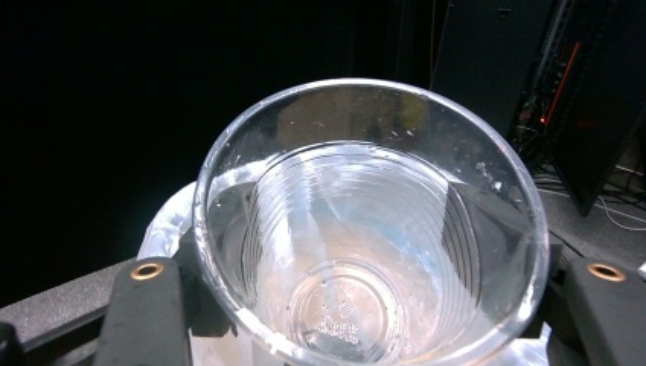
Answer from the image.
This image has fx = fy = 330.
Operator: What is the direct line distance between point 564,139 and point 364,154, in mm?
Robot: Looks like 2069 mm.
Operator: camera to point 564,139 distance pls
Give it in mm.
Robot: About 1755 mm.
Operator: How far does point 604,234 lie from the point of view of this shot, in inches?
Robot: Point 604,234 sits about 60.0 in away.
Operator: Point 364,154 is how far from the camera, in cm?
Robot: Close to 14.6 cm.
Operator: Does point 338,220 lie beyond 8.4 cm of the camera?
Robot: yep
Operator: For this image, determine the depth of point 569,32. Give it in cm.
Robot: About 159.9 cm.
